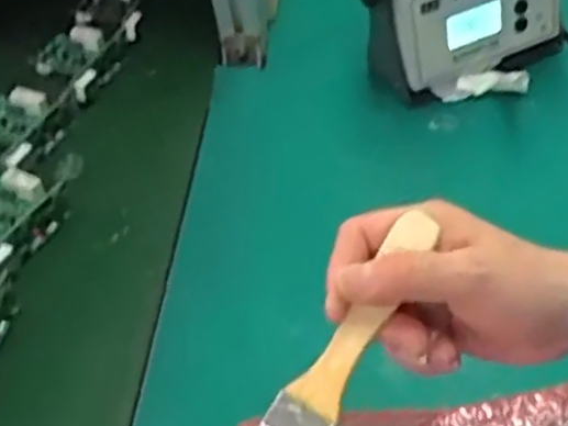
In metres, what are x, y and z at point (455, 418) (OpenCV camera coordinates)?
(0.101, 0.121, 0.445)

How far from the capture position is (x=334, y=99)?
26.63 inches

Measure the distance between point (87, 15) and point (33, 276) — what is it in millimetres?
361

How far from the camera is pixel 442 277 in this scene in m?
0.314

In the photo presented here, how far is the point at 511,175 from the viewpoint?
0.653 metres

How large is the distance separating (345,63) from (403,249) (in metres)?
0.405

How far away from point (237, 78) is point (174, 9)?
216 mm

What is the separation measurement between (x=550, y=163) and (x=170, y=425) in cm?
38.5

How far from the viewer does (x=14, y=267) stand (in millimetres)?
597

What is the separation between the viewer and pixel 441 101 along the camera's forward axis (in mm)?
670

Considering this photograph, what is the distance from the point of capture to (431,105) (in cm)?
66.5

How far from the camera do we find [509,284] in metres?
0.317

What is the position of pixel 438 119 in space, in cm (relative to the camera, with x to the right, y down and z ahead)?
(13.2, -7.9, 65.3)

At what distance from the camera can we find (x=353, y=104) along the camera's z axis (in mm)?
673

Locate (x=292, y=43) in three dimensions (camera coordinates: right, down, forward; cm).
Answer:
(1.1, -15.6, 73.8)

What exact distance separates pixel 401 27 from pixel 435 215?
1.065 feet

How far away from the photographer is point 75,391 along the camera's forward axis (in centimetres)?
57.0
